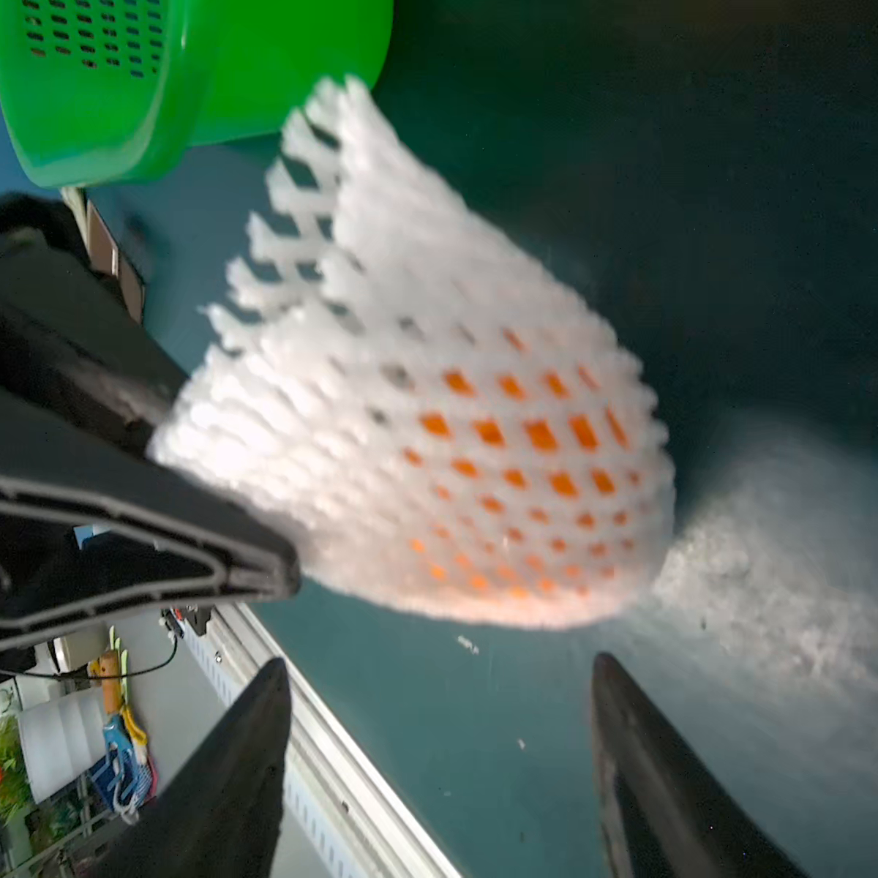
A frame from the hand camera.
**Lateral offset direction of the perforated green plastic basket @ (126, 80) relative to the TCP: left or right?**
Confirmed: left.

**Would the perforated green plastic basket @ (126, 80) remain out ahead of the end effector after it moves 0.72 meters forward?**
nope

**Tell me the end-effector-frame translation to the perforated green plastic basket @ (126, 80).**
It's 0.189 meters to the left, 0.123 meters up and 0.293 meters forward in the gripper's frame.

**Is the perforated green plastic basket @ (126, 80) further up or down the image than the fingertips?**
In the image, the perforated green plastic basket @ (126, 80) appears further up.

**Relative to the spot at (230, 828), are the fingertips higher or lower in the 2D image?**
In the 2D image, the fingertips appear higher than the spot at (230, 828).

